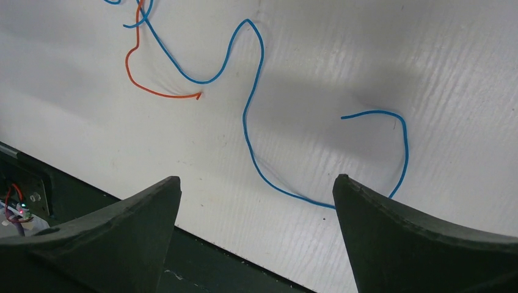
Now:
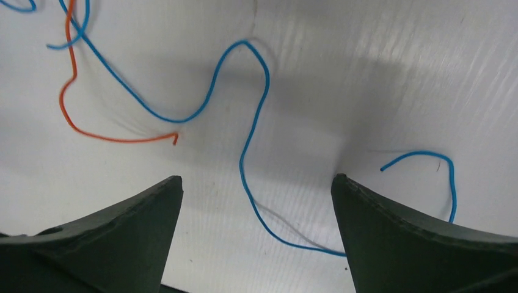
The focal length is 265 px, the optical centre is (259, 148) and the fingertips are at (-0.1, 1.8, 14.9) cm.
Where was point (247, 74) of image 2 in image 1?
[251, 47]
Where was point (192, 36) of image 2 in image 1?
[216, 19]
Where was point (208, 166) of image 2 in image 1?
[220, 120]
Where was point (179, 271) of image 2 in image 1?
[191, 215]
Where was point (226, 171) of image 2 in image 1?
[234, 125]
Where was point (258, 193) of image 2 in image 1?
[257, 145]
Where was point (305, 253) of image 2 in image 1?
[292, 200]
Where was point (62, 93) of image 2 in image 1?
[127, 56]
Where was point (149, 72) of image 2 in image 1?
[185, 45]
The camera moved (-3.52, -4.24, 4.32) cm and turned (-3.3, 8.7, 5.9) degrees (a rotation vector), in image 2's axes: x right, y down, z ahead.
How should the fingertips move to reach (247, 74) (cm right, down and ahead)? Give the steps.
Match in image 1: (251, 47)
Lens distortion: small
With the camera's turn undone = (251, 47) rotated by (3.3, -8.7, -5.9) degrees = (198, 30)
Shift in x = 198 - 247 = -49 px
Pixels from centre = 198 - 259 = -61 px
Depth = (focal length × move right - pixels from centre × move ahead) / shift = (265 × (-3.52) - (-61) × 4.32) / (-49) = (-932.8 - (-263.52)) / (-49) = -669.28 / (-49) = 13.7 cm
Right of the camera = (x - centre x) × depth / focal length = (247 - 259) × 13.7 / 265 = -0.6 cm
Down from the camera = (y - centre y) × depth / focal length = (74 - 148) × 13.7 / 265 = -3.8 cm
Offset = (right, down, depth) - fingertips = (-0.6, -3.8, 13.7) - (-0.1, 1.8, 14.9) = (-0.5, -5.6, -1.2) cm
Between the fingers? no
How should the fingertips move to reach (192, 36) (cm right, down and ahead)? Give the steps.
Match in image 1: (216, 19)
Lens distortion: small
With the camera's turn undone = (216, 19) rotated by (3.3, -8.7, -5.9) degrees = (156, 1)
Shift in x = 156 - 192 = -36 px
Pixels from centre = 156 - 259 = -103 px
Depth = (focal length × move right - pixels from centre × move ahead) / shift = (265 × (-3.52) - (-103) × 4.32) / (-36) = (-932.8 - (-444.96)) / (-36) = -487.84 / (-36) = 13.6 cm
Right of the camera = (x - centre x) × depth / focal length = (192 - 259) × 13.6 / 265 = -3.4 cm
Down from the camera = (y - centre y) × depth / focal length = (36 - 148) × 13.6 / 265 = -5.7 cm
Offset = (right, down, depth) - fingertips = (-3.4, -5.7, 13.6) - (-0.1, 1.8, 14.9) = (-3.3, -7.5, -1.3) cm
Between the fingers? no
